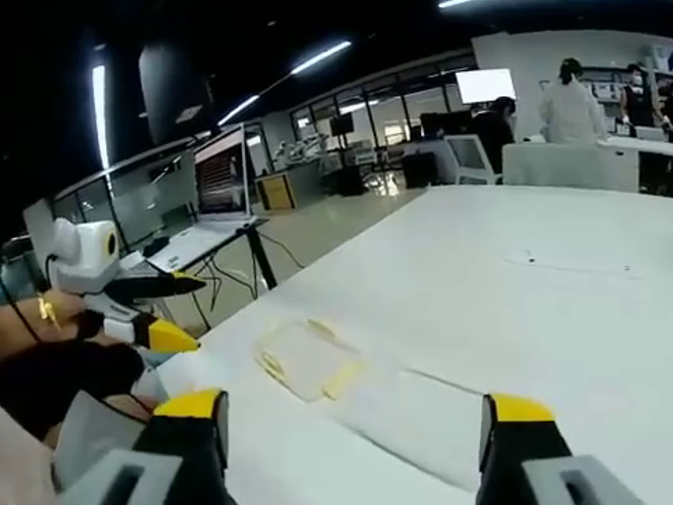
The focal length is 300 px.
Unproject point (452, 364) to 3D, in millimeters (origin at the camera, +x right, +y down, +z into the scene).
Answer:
(144, 141, 330)

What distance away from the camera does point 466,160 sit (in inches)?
82.42

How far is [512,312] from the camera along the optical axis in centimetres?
37.7

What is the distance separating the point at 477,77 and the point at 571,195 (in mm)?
2213

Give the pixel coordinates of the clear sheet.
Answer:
[427, 413]

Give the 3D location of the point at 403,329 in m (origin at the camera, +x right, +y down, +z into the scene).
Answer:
(0.100, 0.116, 0.425)

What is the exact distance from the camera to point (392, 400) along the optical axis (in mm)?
308

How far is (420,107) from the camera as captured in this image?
4636 mm

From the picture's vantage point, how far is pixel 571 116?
144.2cm

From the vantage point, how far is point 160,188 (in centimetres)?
490.1

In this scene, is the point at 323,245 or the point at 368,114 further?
the point at 368,114

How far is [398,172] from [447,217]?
167.67 inches

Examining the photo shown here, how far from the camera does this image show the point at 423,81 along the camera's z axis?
14.556 feet

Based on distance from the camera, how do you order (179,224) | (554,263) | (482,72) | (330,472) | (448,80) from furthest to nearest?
(179,224) → (448,80) → (482,72) → (554,263) → (330,472)

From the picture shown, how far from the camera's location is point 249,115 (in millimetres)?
5094

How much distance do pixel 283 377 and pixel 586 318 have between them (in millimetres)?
451

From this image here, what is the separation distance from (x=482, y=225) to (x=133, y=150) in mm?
5896

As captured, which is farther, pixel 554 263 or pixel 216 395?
pixel 554 263

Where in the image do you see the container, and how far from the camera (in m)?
(305, 358), 0.420 m
